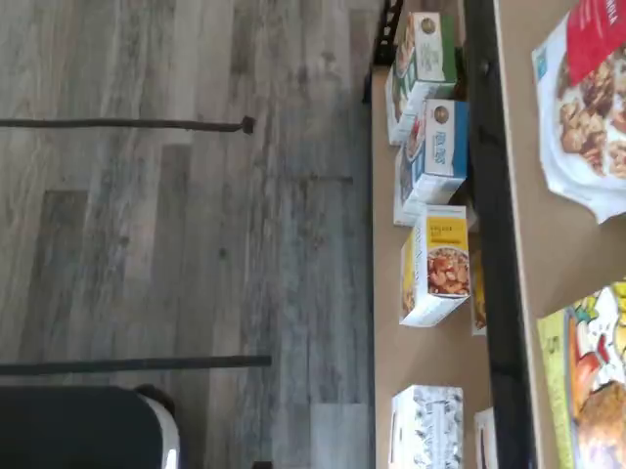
What distance separates the tan shelf board seen at [548, 254] from the camera? 327 millimeters.
Which one is farther, camera-wise: the green box seen at [577, 382] or the spot at pixel [146, 239]? The spot at pixel [146, 239].
Tell me how far into the scene the spot at pixel [341, 209] sits, measured from the camera. 1112 millimeters.
dist the spot at pixel [341, 209] to the green box seen at [577, 382]? 859 millimeters.
